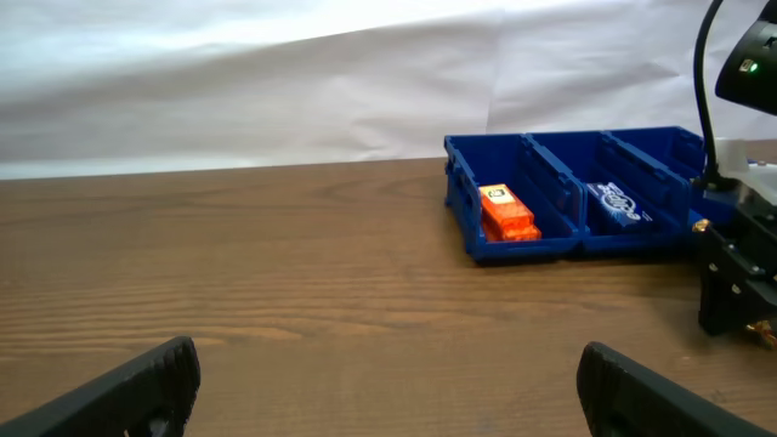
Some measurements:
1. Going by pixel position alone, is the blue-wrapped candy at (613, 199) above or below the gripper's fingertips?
Above
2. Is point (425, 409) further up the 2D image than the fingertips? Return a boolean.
False
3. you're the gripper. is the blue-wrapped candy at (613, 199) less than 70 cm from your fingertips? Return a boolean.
True
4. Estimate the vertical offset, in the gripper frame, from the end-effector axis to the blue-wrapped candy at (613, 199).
8.8 cm down
